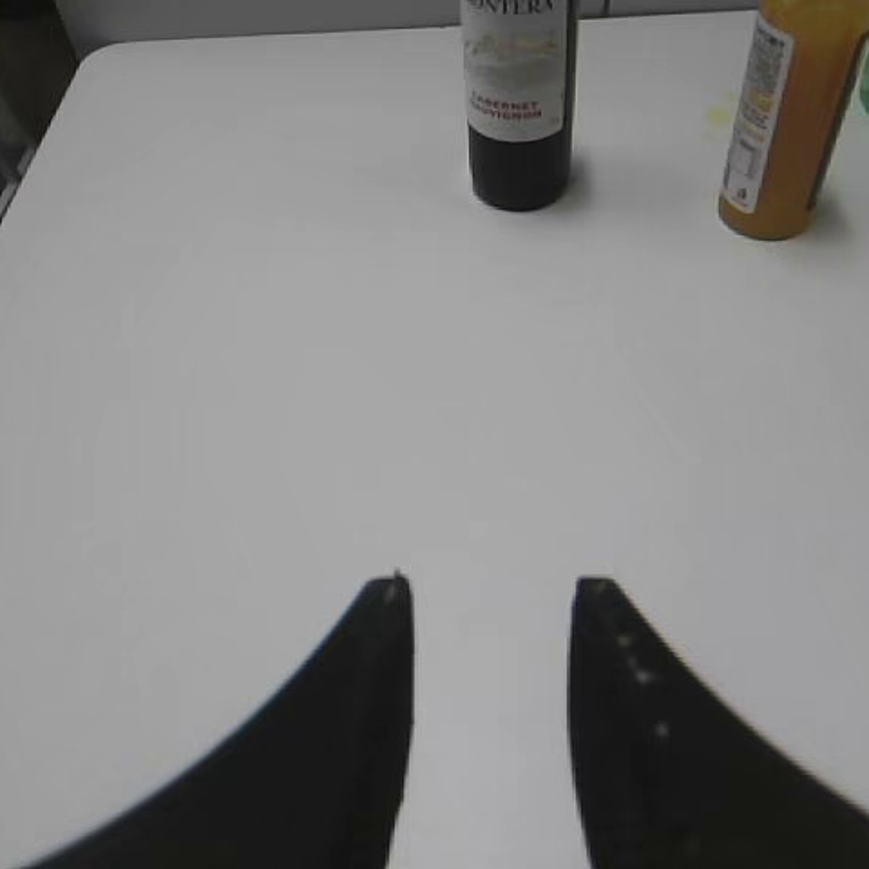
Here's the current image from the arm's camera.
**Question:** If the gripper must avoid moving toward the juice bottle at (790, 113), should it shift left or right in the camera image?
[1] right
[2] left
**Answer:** [2] left

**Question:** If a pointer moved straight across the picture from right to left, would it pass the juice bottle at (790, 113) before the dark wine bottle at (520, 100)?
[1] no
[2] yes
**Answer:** [2] yes

